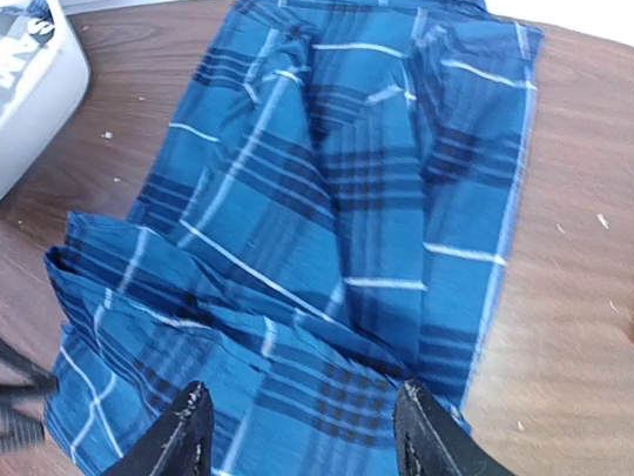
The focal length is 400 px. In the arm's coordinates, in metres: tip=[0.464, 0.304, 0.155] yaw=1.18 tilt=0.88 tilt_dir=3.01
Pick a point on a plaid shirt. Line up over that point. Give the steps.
Plaid shirt: at (305, 259)
Spot straight below the gripper: (361, 383)
Offset right in the image ≈ -0.031 m
Offset up in the image ≈ 0.070 m
Image right, in the arm's axes = (cos(yaw), sin(yaw)) = (cos(1.18), sin(1.18)) = (0.381, 0.925)
Image up, in the arm's axes = (-sin(yaw), cos(yaw)) = (-0.925, 0.381)
Move = offset right * image right + offset up * image up = -0.031 * (0.381, 0.925) + 0.070 * (-0.925, 0.381) = (-0.077, -0.002) m
Target = tip + move = (0.464, 0.304) + (-0.077, -0.002) = (0.387, 0.302) m
Length of the move = sqrt((-0.077)^2 + (-0.002)^2) = 0.077 m
Already lined up (within 0.02 m)? 0.077 >= 0.02, so no
